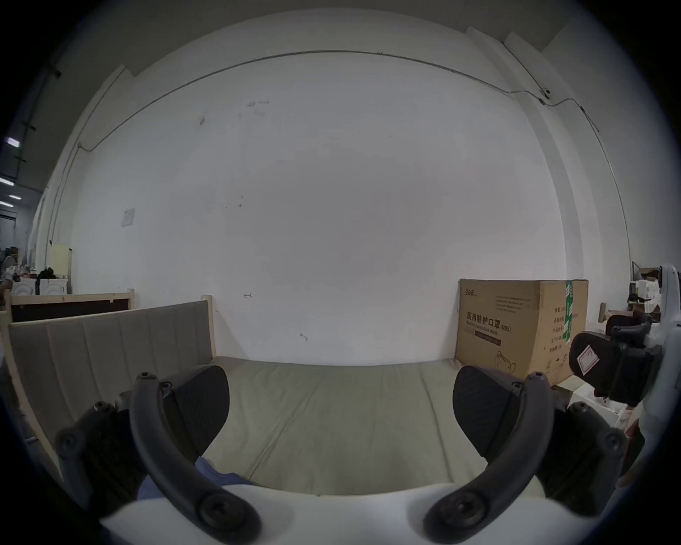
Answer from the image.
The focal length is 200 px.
1. I want to know how far the spot at pixel (249, 130) is from the camera. [m]
~1.106 m
2. What is the distance between the camera and the spot at pixel (468, 302), in m?
~1.006 m
3. Find the depth of the spot at pixel (422, 287). [m]
~1.094 m
4. The spot at pixel (422, 287) from the spot at pixel (278, 299), distance, in m?
~0.818 m
5. Estimate depth: the spot at pixel (234, 305). [m]
~1.083 m
6. The spot at pixel (435, 160) is how far from the camera, in m?
~1.097 m
